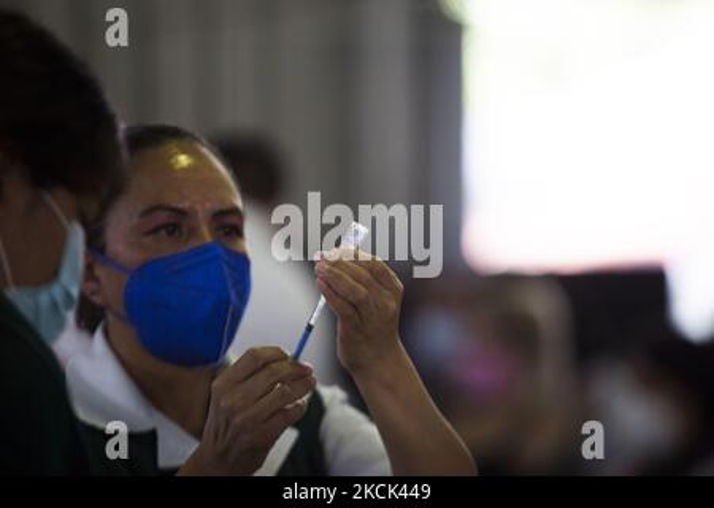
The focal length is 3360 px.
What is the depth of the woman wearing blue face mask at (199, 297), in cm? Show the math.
Edge pixels: (128, 128), (475, 472)
Actual size ~ 37.6 cm
Size in pixels = sqrt((475 - 128)**2 + (472 - 128)**2) = 489 px
Distance from the camera = focal length * actual size / size in pixels = 3360 * 37.6 / 489 = 258.4 cm
